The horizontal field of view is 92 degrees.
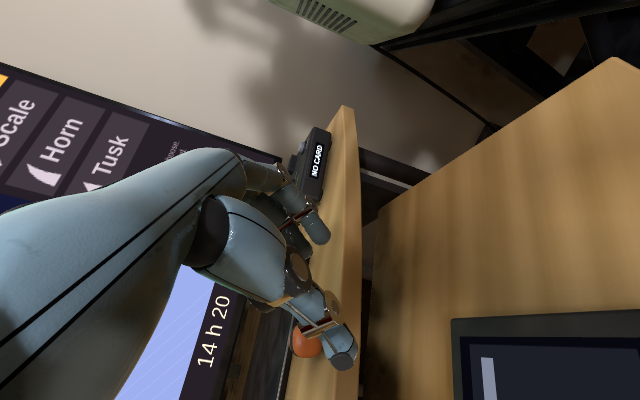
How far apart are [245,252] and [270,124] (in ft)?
2.263

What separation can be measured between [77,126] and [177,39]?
27.6cm

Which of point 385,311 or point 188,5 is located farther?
point 188,5

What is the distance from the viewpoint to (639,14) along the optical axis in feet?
1.925

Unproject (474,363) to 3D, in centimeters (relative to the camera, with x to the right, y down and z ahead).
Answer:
(11.5, 12.2, 23.1)

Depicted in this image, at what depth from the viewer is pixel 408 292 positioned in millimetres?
388

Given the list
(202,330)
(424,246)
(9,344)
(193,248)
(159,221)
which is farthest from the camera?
(202,330)

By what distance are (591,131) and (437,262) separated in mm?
185

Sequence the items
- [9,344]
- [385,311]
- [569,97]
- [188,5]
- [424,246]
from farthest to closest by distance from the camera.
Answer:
[188,5], [385,311], [424,246], [569,97], [9,344]

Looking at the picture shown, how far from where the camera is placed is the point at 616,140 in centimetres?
21.6

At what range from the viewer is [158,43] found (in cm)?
66.7

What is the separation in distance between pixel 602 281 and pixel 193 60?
2.504 feet

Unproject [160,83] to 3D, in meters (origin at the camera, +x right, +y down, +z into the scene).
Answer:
(-0.358, -0.261, 0.696)

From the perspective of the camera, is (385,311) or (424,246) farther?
(385,311)

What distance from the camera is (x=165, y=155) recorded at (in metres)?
0.584

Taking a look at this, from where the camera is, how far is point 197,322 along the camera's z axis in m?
0.503

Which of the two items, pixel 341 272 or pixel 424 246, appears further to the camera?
pixel 424 246

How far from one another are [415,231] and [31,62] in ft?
2.741

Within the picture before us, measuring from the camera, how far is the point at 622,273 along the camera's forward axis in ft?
0.627

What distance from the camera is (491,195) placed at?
30.8 cm

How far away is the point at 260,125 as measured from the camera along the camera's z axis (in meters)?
0.759

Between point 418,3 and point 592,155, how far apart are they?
8.31 inches

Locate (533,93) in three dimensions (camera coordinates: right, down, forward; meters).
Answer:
(0.489, -0.244, 0.711)
